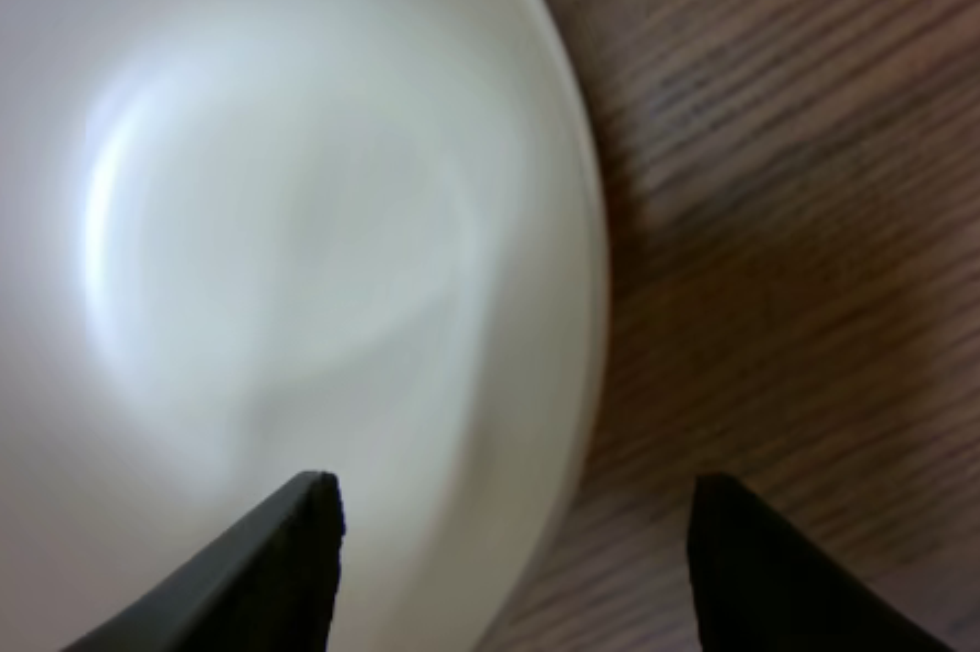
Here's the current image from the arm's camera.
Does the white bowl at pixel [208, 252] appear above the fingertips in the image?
yes
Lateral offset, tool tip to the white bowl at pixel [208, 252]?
7.2 cm to the left
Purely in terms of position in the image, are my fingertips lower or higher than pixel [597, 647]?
higher
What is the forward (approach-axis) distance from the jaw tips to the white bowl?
8.5 cm
